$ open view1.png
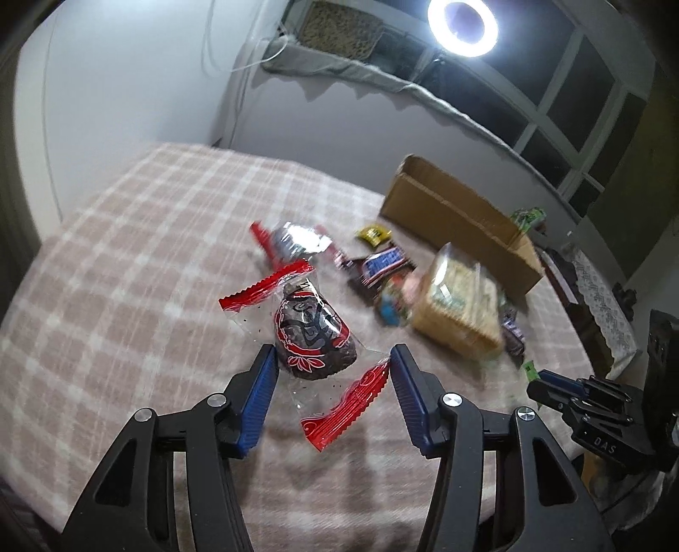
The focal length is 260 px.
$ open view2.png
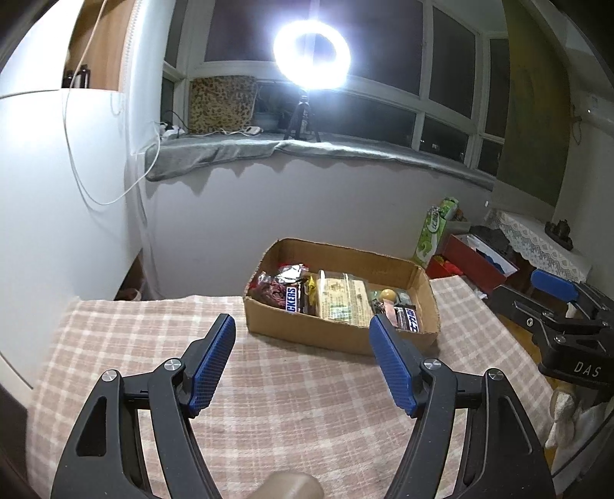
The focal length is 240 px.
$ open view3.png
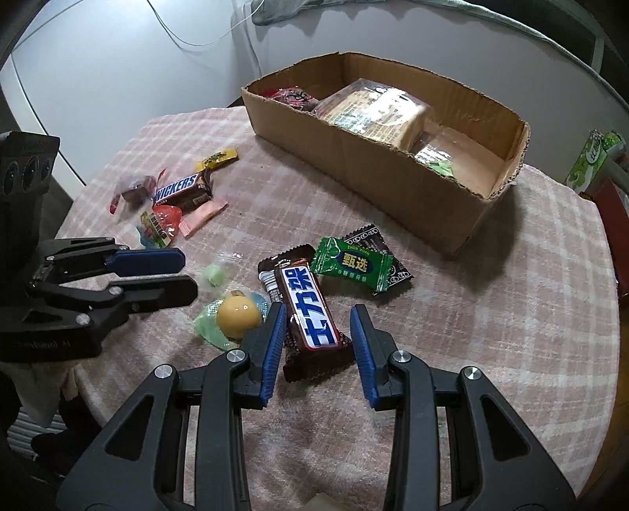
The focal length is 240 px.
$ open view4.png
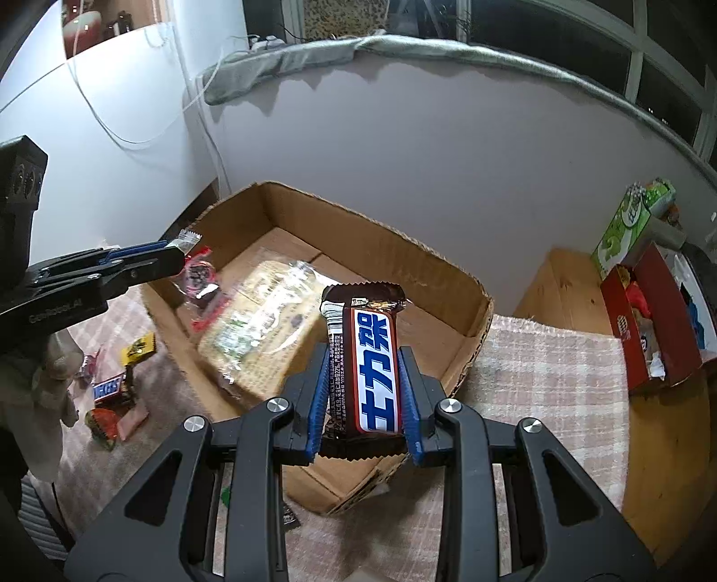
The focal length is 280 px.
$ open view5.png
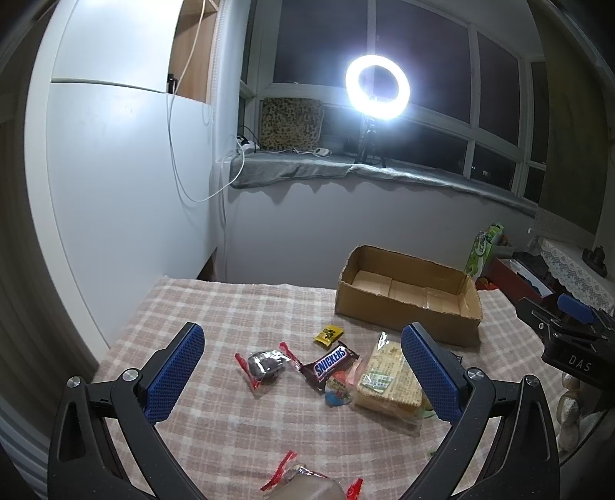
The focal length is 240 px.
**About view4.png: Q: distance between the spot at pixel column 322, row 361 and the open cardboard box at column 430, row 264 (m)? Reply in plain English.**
Straight-line distance, the spot at pixel column 322, row 361 to the open cardboard box at column 430, row 264: 0.118 meters.

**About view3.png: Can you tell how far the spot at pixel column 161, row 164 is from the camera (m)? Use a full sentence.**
The distance between the lens and the spot at pixel column 161, row 164 is 0.263 meters.

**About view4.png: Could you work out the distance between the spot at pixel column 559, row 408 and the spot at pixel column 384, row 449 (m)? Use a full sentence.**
distance from the spot at pixel column 559, row 408 to the spot at pixel column 384, row 449 is roughly 0.168 meters

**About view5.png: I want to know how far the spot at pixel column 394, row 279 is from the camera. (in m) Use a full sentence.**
Looking through the camera, the spot at pixel column 394, row 279 is about 0.489 meters away.

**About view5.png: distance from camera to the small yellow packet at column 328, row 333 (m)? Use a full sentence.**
The small yellow packet at column 328, row 333 is at a depth of 0.341 meters.

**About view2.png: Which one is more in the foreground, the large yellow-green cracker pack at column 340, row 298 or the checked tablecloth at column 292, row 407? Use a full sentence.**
Depth-wise, of the large yellow-green cracker pack at column 340, row 298 and the checked tablecloth at column 292, row 407, the nearer is the checked tablecloth.

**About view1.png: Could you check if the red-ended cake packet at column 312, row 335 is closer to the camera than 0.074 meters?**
No.

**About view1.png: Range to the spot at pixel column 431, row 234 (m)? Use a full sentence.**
The z-distance from the camera to the spot at pixel column 431, row 234 is 0.320 meters.

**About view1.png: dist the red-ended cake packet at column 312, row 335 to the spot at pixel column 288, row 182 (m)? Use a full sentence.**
The distance separating the red-ended cake packet at column 312, row 335 and the spot at pixel column 288, row 182 is roughly 0.255 meters.

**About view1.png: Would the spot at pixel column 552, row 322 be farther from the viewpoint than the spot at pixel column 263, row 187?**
Yes.

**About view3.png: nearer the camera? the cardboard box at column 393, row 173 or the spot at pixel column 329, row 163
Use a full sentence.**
Of the cardboard box at column 393, row 173 and the spot at pixel column 329, row 163, the camera is closer to the cardboard box at column 393, row 173.

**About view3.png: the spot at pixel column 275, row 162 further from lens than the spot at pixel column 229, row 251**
Yes.

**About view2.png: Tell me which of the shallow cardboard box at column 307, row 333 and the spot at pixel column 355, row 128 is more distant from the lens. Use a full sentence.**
Between the shallow cardboard box at column 307, row 333 and the spot at pixel column 355, row 128, the object deeper in the scene is the spot at pixel column 355, row 128.

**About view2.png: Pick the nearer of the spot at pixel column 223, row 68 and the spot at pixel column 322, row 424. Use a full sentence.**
The spot at pixel column 223, row 68 and the spot at pixel column 322, row 424 differ in depth, and the closer of them is the spot at pixel column 322, row 424.

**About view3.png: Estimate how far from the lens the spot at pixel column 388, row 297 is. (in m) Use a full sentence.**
The depth of the spot at pixel column 388, row 297 is 0.146 meters.

